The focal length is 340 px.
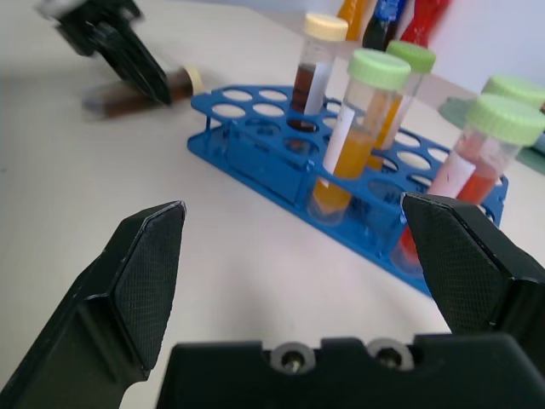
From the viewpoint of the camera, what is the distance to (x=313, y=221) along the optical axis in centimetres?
24.3

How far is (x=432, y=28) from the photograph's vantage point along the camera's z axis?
0.67m

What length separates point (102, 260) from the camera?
0.07 meters

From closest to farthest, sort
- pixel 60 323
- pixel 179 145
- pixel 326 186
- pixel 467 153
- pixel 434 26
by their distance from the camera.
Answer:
1. pixel 60 323
2. pixel 467 153
3. pixel 326 186
4. pixel 179 145
5. pixel 434 26

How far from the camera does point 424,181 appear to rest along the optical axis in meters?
0.25

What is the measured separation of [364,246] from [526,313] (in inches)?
6.85

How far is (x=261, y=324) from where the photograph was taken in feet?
0.57

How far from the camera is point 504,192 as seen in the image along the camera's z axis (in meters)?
0.25

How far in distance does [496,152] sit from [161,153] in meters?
0.23

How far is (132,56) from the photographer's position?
0.29 metres

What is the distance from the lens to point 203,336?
0.534ft

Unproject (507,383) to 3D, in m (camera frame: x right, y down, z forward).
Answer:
(0.030, 0.022, 0.042)

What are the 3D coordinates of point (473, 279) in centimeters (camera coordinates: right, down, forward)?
(4.2, 1.5, 7.0)

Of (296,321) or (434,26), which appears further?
(434,26)

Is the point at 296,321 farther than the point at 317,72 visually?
No

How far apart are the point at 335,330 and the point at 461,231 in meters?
0.12

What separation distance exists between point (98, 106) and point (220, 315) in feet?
0.72

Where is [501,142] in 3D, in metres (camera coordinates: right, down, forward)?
(0.112, -0.030, 0.162)

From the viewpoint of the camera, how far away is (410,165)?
10.05 inches

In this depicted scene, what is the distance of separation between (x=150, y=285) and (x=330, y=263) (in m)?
0.16

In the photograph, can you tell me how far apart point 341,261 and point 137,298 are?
6.88 inches

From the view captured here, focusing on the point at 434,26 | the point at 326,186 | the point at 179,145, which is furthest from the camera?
the point at 434,26

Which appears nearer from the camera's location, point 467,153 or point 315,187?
point 467,153
